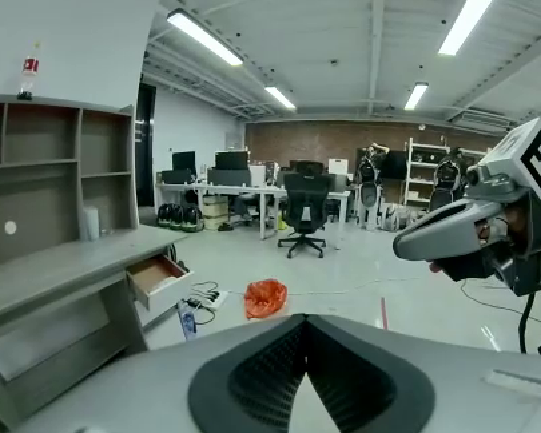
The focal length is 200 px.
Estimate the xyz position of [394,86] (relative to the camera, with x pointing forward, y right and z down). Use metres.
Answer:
(3.111, 2.367, -2.637)

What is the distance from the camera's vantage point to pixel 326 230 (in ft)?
11.146

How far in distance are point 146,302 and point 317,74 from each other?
13.549 feet

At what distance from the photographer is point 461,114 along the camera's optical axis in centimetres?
307.0

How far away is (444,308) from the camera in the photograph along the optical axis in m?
1.196

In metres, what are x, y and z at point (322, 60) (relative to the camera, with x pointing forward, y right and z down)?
(2.760, 0.768, -2.579)

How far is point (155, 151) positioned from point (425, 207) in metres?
6.049

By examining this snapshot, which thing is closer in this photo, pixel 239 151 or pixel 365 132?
pixel 239 151

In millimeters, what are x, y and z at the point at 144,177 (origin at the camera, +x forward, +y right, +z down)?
(3706, -2466, -757)

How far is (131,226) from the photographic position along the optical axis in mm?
980

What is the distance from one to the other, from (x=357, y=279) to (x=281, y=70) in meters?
3.706

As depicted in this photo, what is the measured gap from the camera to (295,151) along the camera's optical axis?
5.179m

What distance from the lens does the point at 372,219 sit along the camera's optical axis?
3.569m

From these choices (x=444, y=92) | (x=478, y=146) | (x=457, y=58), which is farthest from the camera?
(x=478, y=146)

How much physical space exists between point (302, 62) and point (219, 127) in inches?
117.53

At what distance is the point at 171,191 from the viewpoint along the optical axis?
421.8cm

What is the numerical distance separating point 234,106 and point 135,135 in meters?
2.567

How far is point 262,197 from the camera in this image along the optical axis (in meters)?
2.928

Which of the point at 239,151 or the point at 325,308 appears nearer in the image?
the point at 325,308

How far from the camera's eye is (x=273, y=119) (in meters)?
5.263

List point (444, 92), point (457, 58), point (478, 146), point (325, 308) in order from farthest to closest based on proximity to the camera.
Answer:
point (478, 146), point (444, 92), point (457, 58), point (325, 308)

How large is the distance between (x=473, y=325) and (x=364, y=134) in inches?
183.16
